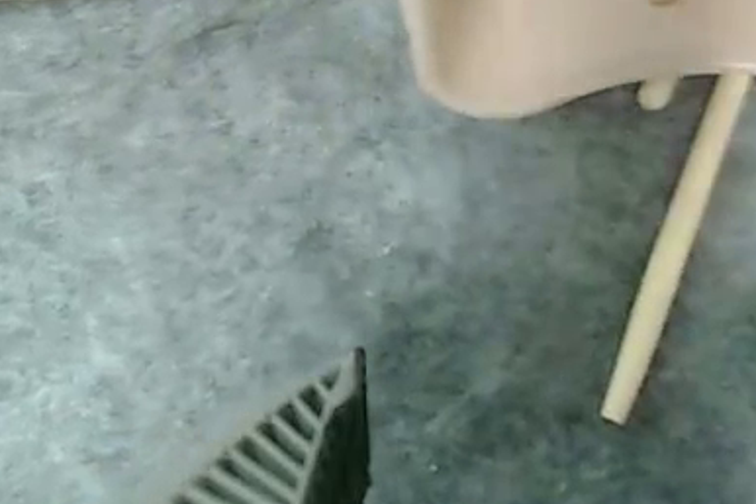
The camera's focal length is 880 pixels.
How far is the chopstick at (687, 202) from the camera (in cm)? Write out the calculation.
Physical size: about 6.0 cm
Edges: (610, 421), (733, 75)
Size in the image = sqrt((733 - 610)^2 + (421 - 75)^2) = 367 px
Depth = focal length * physical size / size in the image = 880 * 6.0 / 367 = 14.4 cm
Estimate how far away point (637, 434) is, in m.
0.138
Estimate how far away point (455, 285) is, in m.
0.143
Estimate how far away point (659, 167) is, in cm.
14.5
